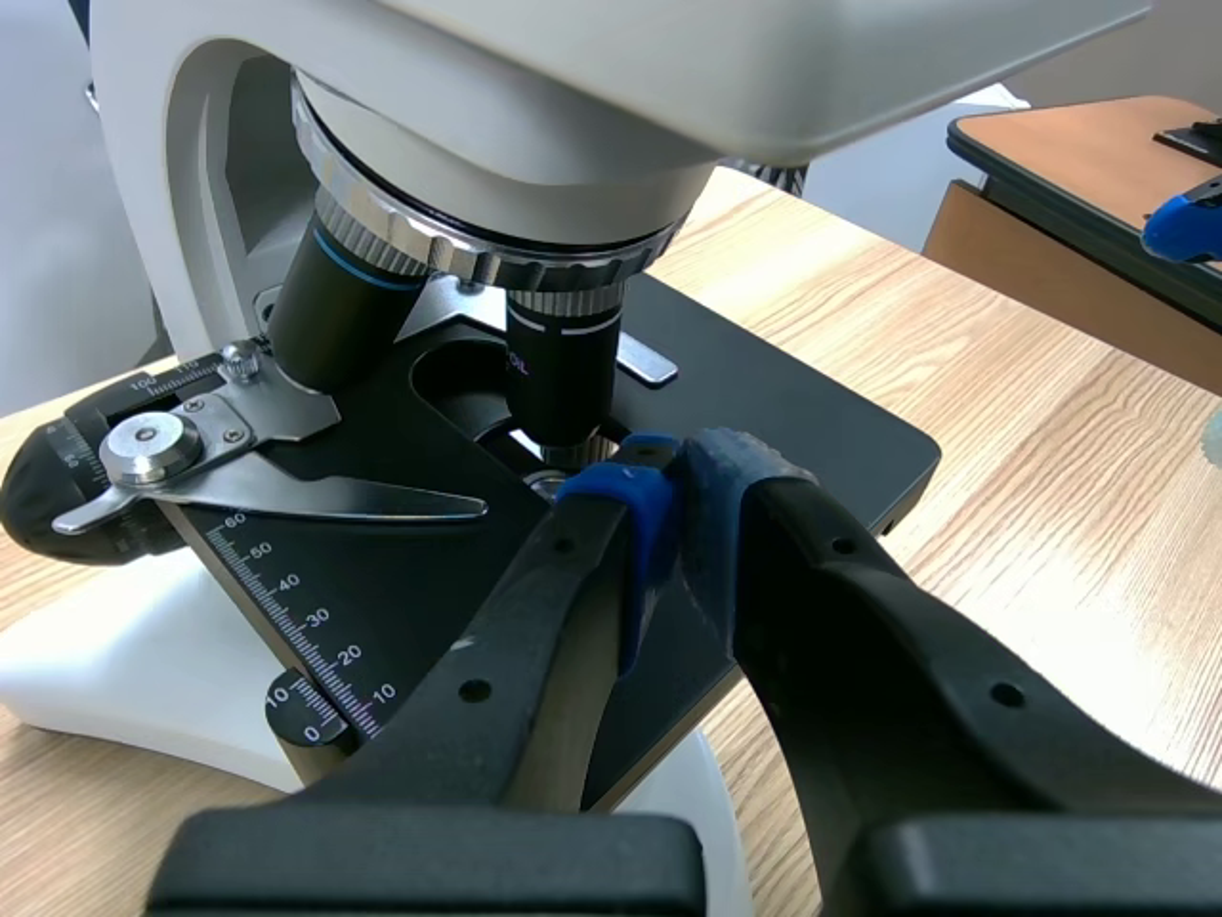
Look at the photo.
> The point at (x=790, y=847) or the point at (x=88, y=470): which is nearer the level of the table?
The point at (x=790, y=847)
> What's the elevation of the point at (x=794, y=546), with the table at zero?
About 22.7 cm
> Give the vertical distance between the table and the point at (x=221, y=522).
About 18.4 cm
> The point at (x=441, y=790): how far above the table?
About 23.7 cm
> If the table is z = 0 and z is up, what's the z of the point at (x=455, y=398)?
About 17.3 cm
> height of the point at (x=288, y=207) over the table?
About 20.3 cm
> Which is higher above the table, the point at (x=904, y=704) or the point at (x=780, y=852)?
The point at (x=904, y=704)
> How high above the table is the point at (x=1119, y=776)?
About 24.3 cm
